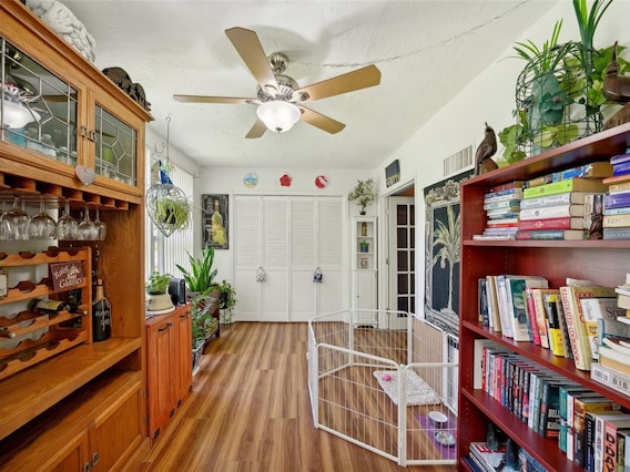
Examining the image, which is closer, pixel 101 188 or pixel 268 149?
pixel 101 188

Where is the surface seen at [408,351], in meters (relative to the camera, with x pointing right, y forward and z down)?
(0.96, 2.88, 1.17)

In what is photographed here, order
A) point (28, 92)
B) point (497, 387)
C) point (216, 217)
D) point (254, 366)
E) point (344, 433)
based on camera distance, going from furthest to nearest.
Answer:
point (216, 217) → point (254, 366) → point (344, 433) → point (497, 387) → point (28, 92)

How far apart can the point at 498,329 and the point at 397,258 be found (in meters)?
2.96

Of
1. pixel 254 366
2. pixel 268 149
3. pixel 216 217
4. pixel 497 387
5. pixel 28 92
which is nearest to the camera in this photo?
pixel 28 92

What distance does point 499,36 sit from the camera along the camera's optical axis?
1521 mm

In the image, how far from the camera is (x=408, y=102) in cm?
231

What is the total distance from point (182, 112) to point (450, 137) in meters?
2.31

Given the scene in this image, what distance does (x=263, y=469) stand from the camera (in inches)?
67.2

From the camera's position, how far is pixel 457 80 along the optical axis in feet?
6.41

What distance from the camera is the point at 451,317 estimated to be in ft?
7.47

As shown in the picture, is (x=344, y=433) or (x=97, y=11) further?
(x=344, y=433)

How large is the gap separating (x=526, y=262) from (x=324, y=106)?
1843 mm

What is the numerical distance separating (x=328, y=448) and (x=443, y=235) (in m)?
1.81

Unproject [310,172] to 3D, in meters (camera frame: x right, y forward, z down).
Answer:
(-0.07, 4.65, -1.03)

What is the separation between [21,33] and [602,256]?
2.25m

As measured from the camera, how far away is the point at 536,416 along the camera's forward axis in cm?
111

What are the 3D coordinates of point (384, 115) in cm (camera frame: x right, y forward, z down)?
(63, 257, -109)

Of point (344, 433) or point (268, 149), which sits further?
point (268, 149)

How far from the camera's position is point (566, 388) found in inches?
40.8

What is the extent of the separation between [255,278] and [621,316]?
427cm

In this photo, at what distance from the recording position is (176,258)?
3812mm

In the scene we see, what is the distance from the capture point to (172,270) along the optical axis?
3.70 meters
